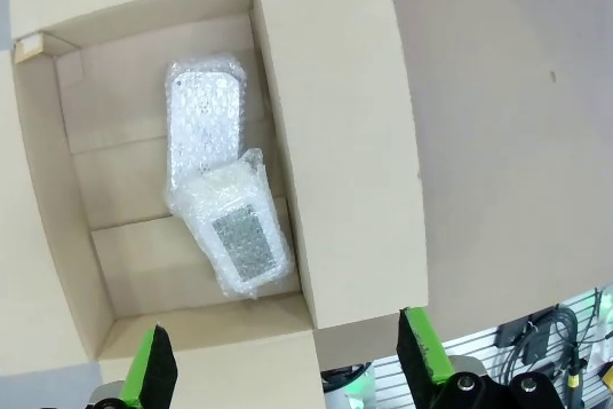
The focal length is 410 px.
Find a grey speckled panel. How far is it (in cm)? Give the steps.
Position in the image: (238, 234)
Edge pixels: (228, 251), (264, 233)
Span in pixels = sqrt((264 - 228)^2 + (251 - 233)^2) = 40 px
Real span: about 4.0 cm
Distance from the camera = focal length * real span / span in pixels = 410 * 4.0 / 40 = 41.0 cm
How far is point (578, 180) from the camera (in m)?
0.51
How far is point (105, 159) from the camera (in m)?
0.47
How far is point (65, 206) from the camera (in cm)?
43.3
